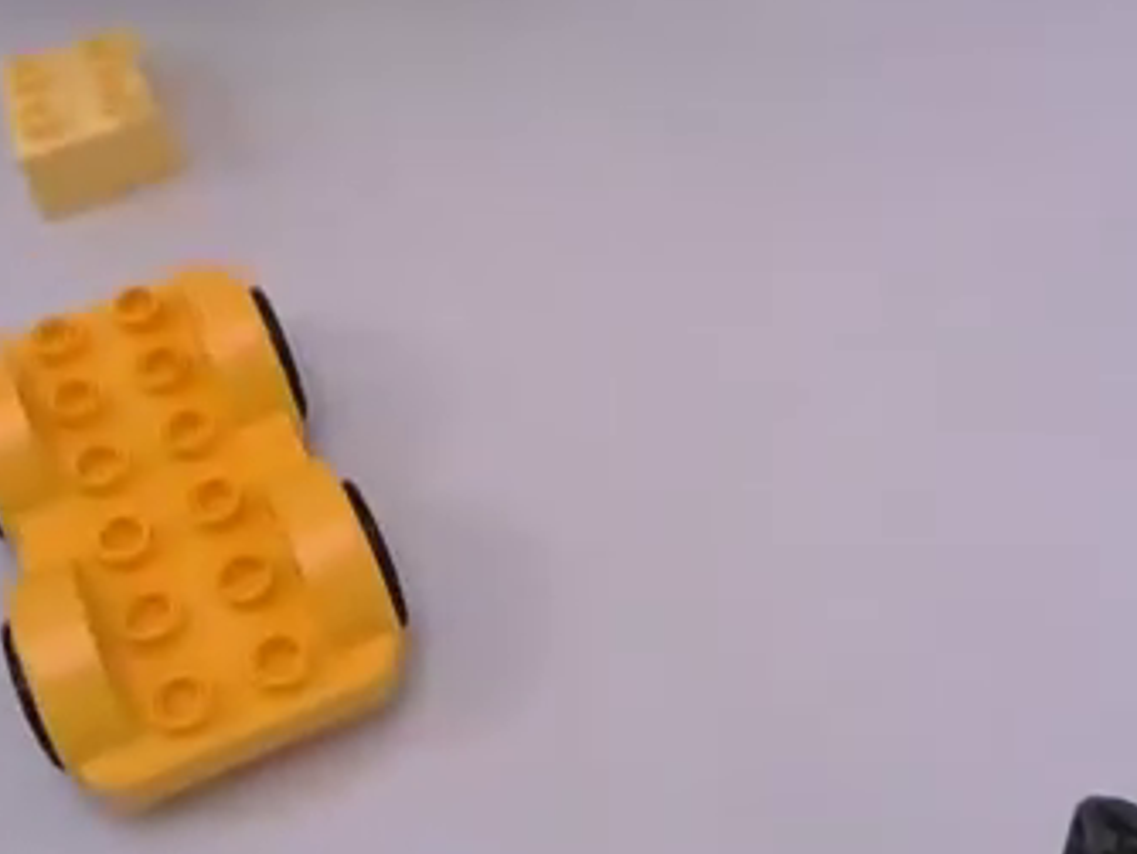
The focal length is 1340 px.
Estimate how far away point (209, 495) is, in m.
0.225
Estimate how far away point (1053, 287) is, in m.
0.259
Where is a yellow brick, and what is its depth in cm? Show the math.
Position in the image: (93, 141)
Endpoints: (58, 52), (115, 198)
Size in pixels = sqrt((115 - 58)^2 + (198 - 52)^2) = 157 px
Real size: about 3.7 cm
Distance = focal length * real size / size in pixels = 1340 * 3.7 / 157 = 31.6 cm
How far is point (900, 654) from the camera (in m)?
0.218
